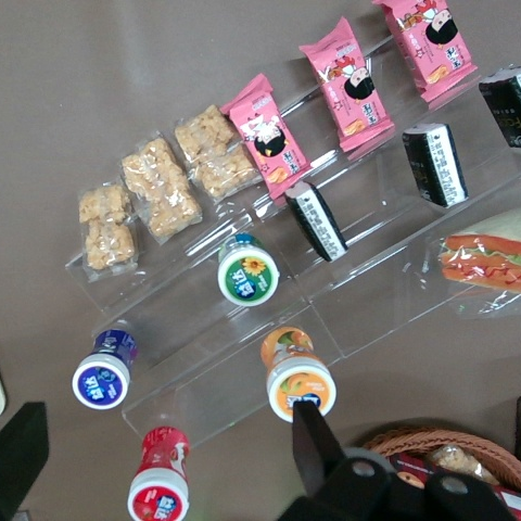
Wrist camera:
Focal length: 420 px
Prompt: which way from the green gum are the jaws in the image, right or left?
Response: left

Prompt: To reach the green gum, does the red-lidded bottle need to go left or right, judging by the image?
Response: right

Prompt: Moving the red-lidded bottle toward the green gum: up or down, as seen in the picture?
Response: up

